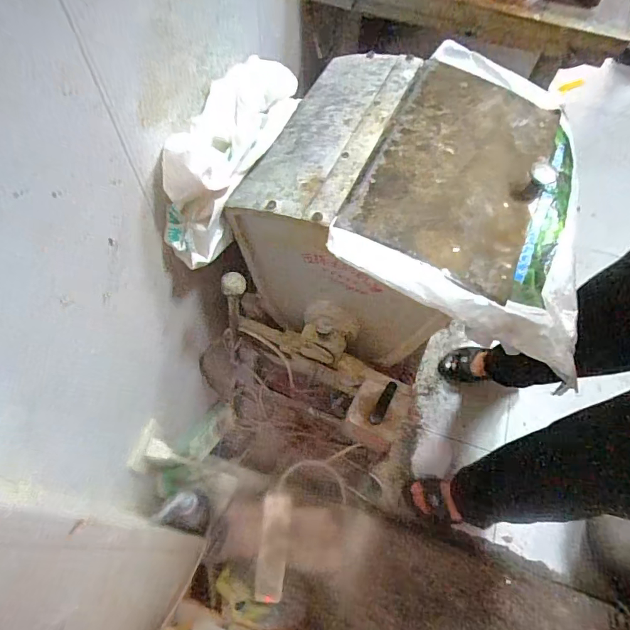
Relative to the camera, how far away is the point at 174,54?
52.8 cm

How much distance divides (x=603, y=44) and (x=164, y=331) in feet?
3.001

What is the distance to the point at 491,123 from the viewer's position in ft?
2.206

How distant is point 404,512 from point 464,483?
197mm

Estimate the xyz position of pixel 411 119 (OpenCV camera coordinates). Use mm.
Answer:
(144, -293, 660)

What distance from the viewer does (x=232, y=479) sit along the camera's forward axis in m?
0.970

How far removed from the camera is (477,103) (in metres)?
0.691

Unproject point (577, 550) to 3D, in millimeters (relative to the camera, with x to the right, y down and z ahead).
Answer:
(617, 554, 1037)

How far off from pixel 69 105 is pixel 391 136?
0.417 m

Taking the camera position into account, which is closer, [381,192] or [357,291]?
[381,192]

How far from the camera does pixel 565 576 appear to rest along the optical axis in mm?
1015

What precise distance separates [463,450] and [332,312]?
2.117 feet

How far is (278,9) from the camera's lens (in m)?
0.877

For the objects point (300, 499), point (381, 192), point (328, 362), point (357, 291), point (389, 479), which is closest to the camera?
point (381, 192)

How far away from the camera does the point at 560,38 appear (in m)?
0.771

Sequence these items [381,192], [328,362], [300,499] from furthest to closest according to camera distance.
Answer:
[300,499] > [328,362] > [381,192]

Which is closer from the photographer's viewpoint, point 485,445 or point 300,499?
point 300,499

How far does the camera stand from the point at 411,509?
41.82 inches

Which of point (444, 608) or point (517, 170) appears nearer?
point (517, 170)

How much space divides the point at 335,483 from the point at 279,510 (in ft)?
0.767

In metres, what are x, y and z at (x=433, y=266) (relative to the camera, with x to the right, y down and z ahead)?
(0.149, -0.060, 0.554)

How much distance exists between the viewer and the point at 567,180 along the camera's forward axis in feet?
2.189

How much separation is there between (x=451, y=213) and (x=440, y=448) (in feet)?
2.469
